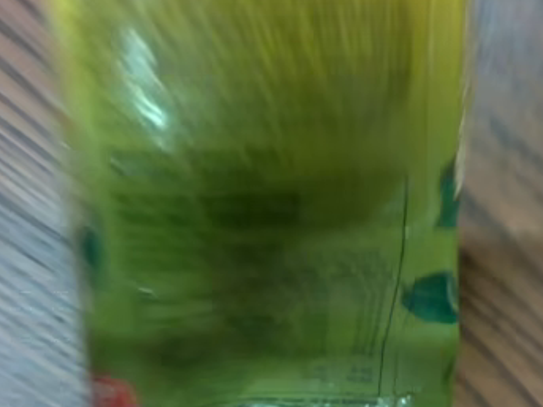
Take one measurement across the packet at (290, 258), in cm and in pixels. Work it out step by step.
Actual size ≈ 8.3 cm
Endpoints: (79, 258), (456, 258)
Size in the image = 456 − 79 = 377 px
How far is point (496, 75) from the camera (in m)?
0.099
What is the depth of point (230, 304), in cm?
11.3
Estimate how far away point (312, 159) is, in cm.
10.3
